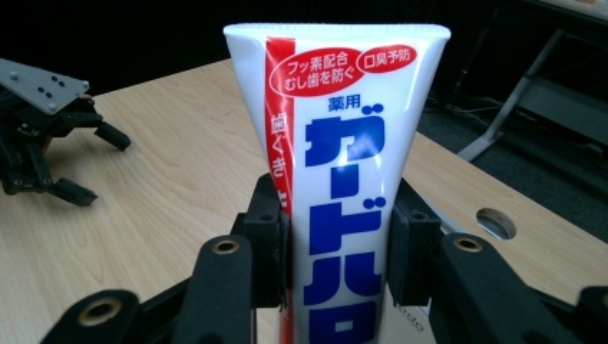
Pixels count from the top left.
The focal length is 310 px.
Please tell me the depth of the spot at (595, 148) as seen from the camera. A rough figure will do. Say it as you would aloud.
Answer:
One hundred seventy-one centimetres
From the camera's point of view, is the spot at (159, 207) or the spot at (102, 258) farther away?
Answer:
The spot at (159, 207)
Is the spot at (385, 80) further back in the scene than the spot at (551, 148)? Yes or no?
Answer:
No
Say how far the spot at (595, 148) is from the spot at (551, 148). A rough figure will do. Say it as you would aloud.
Answer:
Twenty-four centimetres
Measure how far the spot at (231, 252) and the spot at (159, 207) are from each other. A rough figure will do. Say it as you would aloud.
Answer:
Thirty-three centimetres
